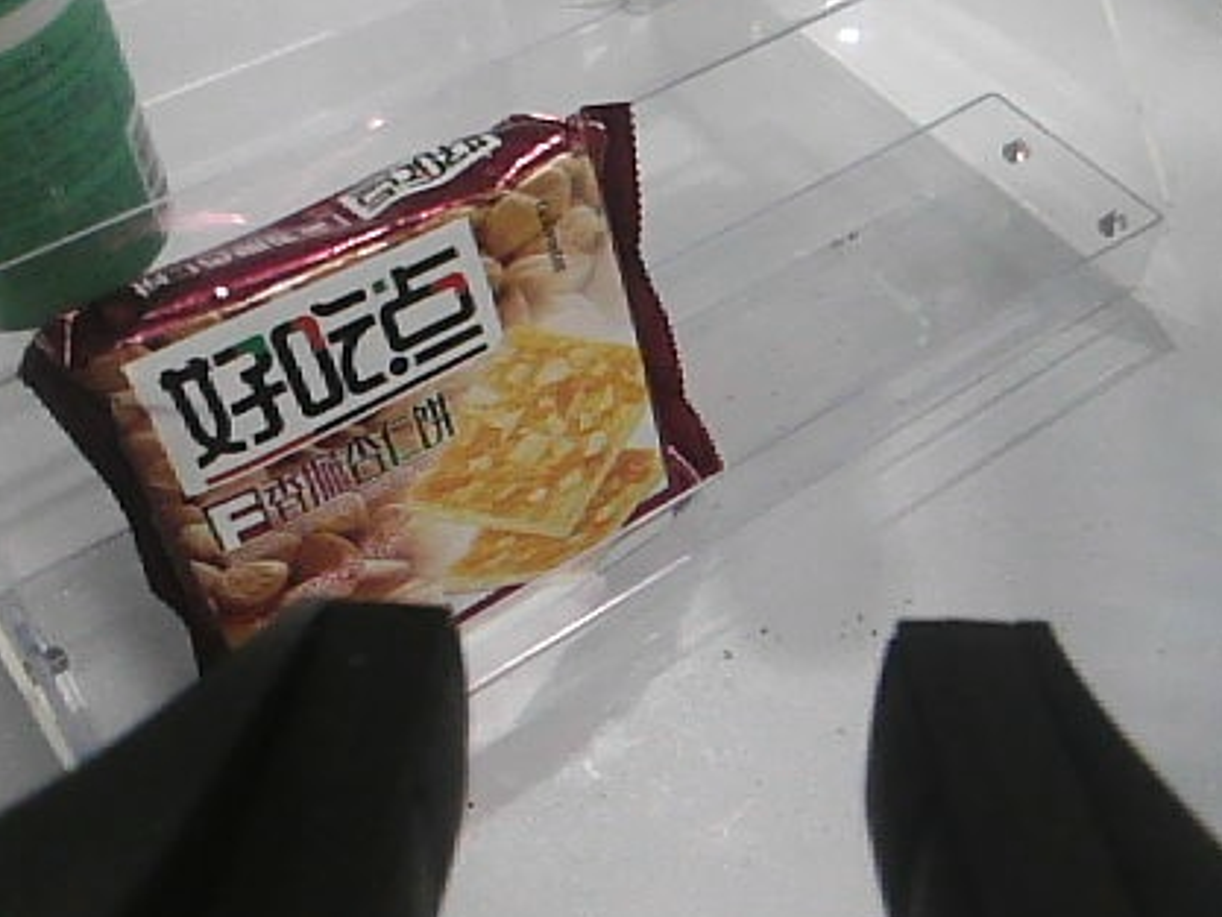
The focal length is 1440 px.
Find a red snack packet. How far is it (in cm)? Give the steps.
Position in the image: (405, 396)
Endpoints: (133, 521), (651, 293)
Span in the image = sqrt((651 - 133)^2 + (521 - 293)^2) = 566 px
True span: about 13.2 cm
Depth = focal length * true span / span in the image = 1440 * 13.2 / 566 = 33.6 cm
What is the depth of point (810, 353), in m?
0.456
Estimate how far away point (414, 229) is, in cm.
31.5
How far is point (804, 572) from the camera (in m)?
0.402
